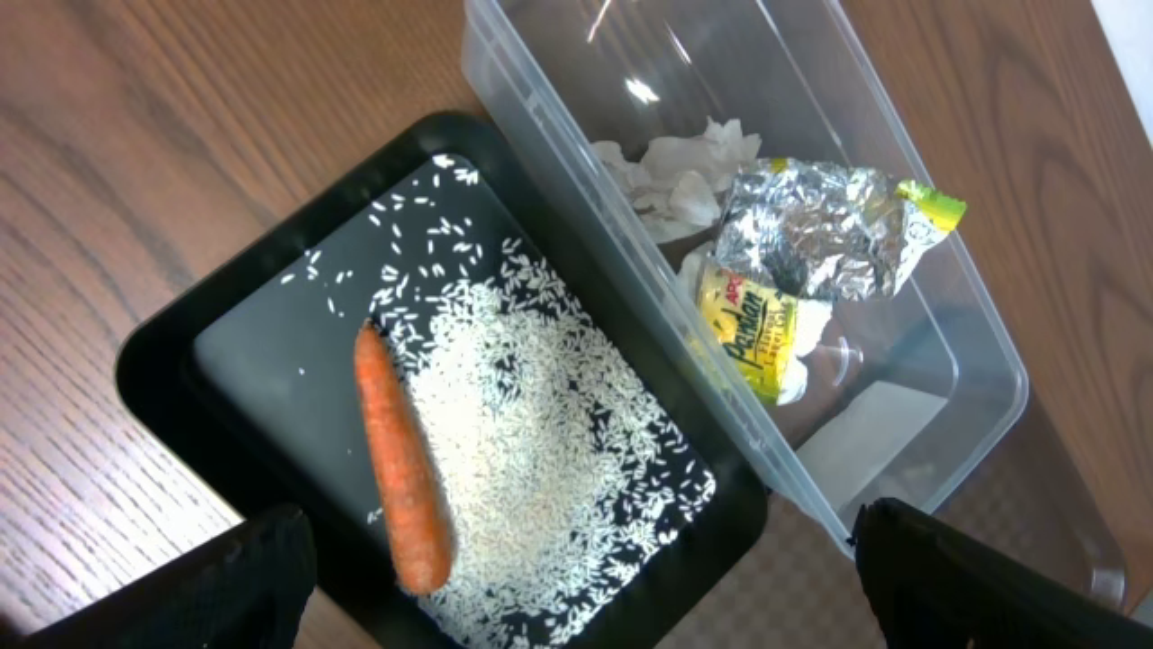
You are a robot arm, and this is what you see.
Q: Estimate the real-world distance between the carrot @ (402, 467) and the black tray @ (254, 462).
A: 7.0 cm
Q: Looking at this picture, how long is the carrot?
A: 12.8 cm
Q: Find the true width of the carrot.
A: 2.4 cm
